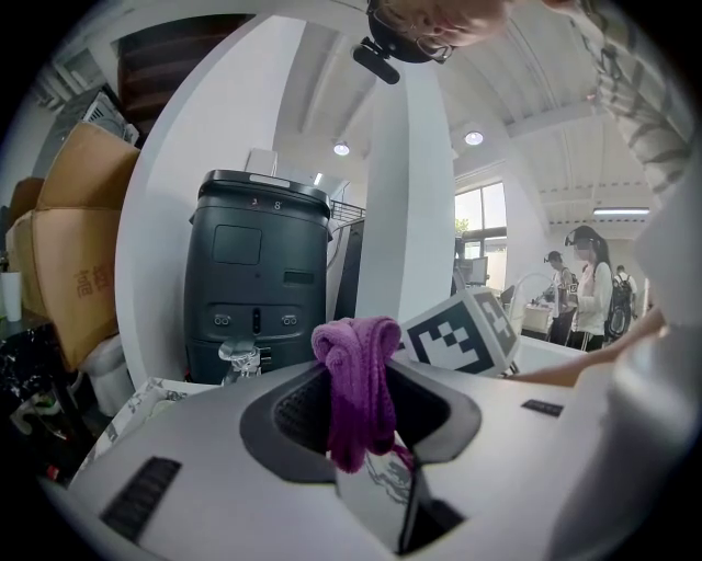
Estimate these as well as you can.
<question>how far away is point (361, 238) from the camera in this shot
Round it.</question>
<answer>84 cm</answer>
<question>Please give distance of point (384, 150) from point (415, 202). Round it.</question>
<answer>28 cm</answer>
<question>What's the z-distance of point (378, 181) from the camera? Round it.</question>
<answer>51 cm</answer>
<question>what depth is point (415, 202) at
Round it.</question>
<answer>39 cm</answer>
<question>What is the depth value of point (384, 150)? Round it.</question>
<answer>49 cm</answer>
